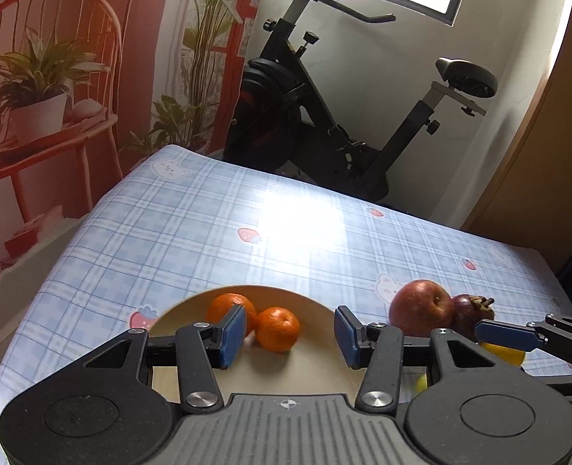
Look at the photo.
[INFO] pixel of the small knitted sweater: small knitted sweater not found
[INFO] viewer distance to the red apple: 25 centimeters
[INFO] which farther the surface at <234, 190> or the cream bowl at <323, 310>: the surface at <234, 190>
